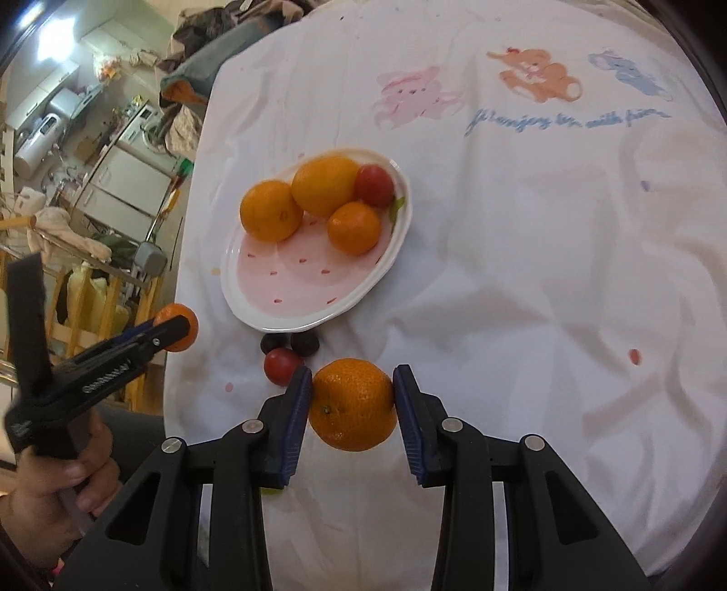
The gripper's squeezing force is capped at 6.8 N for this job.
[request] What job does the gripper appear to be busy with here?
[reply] Picking up or placing fruit
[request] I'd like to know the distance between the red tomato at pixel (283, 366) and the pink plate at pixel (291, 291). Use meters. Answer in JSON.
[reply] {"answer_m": 0.072}
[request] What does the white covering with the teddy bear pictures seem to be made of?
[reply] Fabric
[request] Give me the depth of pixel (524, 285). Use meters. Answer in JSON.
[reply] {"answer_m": 0.155}
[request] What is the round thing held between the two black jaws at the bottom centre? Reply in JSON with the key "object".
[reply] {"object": "orange"}
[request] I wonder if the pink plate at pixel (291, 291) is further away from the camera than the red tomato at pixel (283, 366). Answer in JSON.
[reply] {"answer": true}
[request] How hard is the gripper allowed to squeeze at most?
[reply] The gripper may squeeze with at most 6.8 N.
